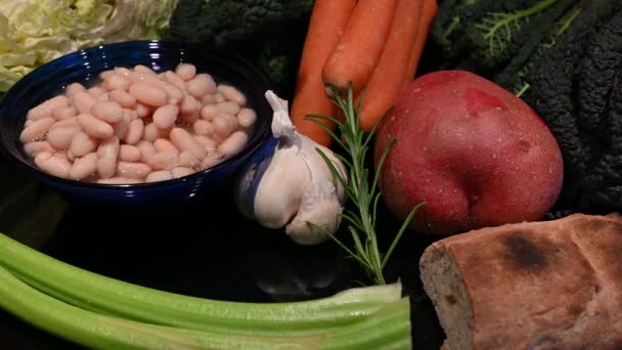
Can you tell me whether the rosemary sprig or the white bean seen at (118, 180) is the bigger object? -> The rosemary sprig
How far does the camera sit from the garlic bulb? (in m) -> 0.488 m
Determine whether the garlic clove seen at (281, 188) is narrower than 0.009 m. (Y/N) -> N
From the image, estimate how long the garlic clove seen at (281, 188) really is. (in m) -> 0.038 m
Please work out how wide the garlic bulb is. (in m) -> 0.051 m
Judging by the image, how wide do you think the red potato is? (in m) -> 0.084 m
